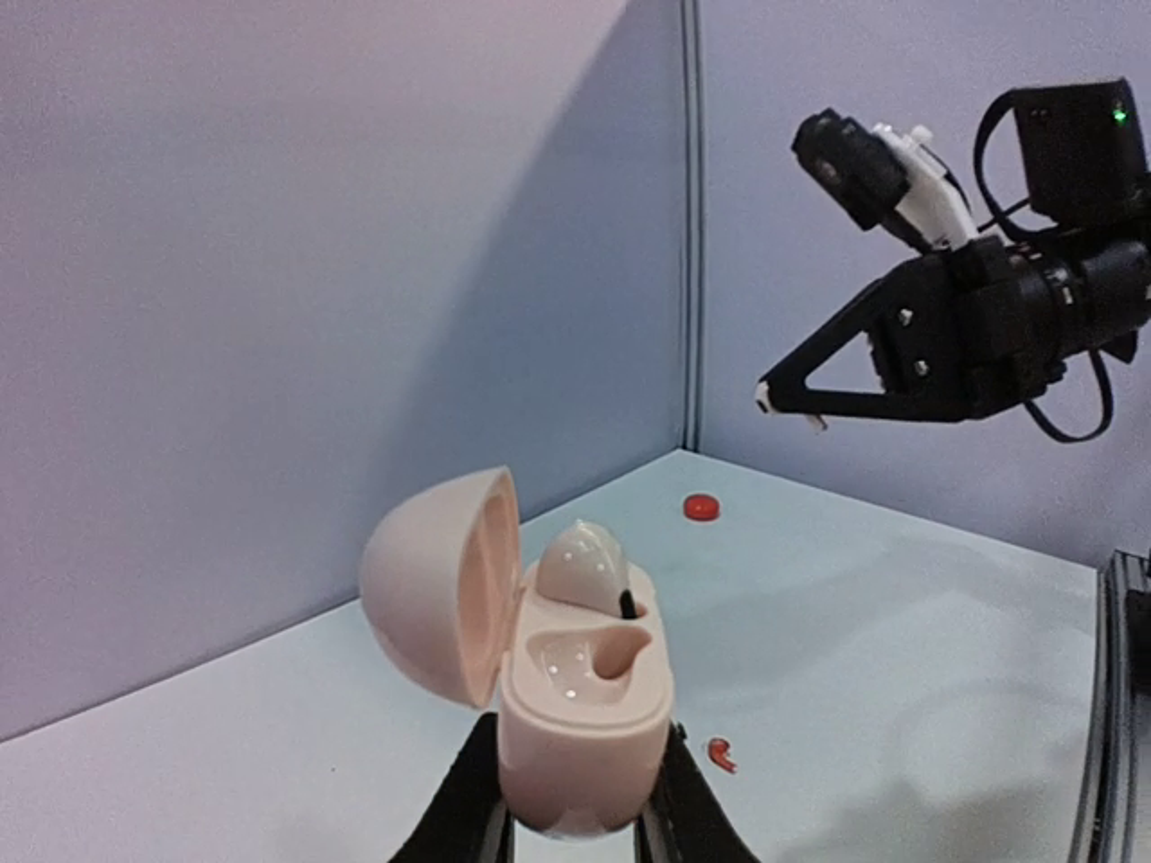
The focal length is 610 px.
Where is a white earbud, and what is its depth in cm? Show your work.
Position in the image: (581, 570)
Endpoints: (543, 553), (626, 576)
Apparent size = √((626 - 543)² + (576 - 553)²) = 86 px
True size ≈ 1.2 cm
Distance from the camera = focal length × true size / apparent size = 610 × 1.2 / 86 = 8.5 cm
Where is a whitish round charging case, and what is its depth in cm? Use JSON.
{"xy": [461, 621], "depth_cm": 7.6}
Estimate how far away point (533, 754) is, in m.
0.062
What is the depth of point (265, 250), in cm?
49.4
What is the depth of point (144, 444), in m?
0.446
